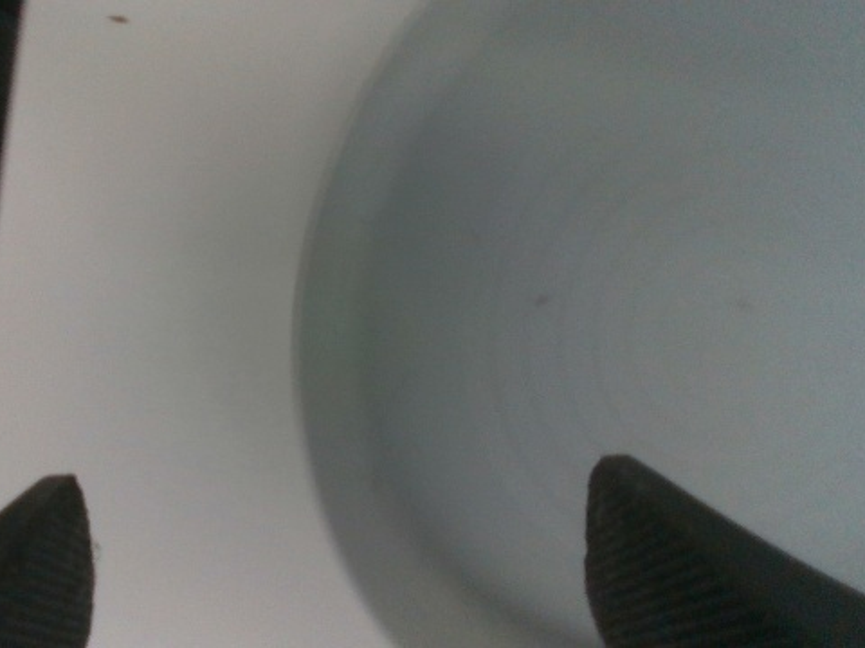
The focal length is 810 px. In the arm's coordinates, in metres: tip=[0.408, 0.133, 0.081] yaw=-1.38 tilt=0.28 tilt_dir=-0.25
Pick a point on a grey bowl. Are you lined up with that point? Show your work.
Grey bowl: at (606, 270)
Going straight down, the gripper lands at: (304, 437)
Error right in the picture ≈ 0.066 m
Error up in the picture ≈ 0.034 m
Picture right, in the arm's axes = (cos(yaw), sin(yaw)) = (cos(-1.38), sin(-1.38)) = (0.190, -0.982)
Picture up, in the arm's axes = (-sin(yaw), cos(yaw)) = (0.982, 0.190)
Move = error right · picture right + error up · picture up = 0.066 · (0.190, -0.982) + 0.034 · (0.982, 0.190) = (0.046, -0.058) m
New position = tip + move = (0.408, 0.133) + (0.046, -0.058) = (0.454, 0.075) m
Length of the move = √(0.046² + (-0.058)²) = 0.074 m
Lined up (within 0.02 m)? 0.074 ≥ 0.02, so no
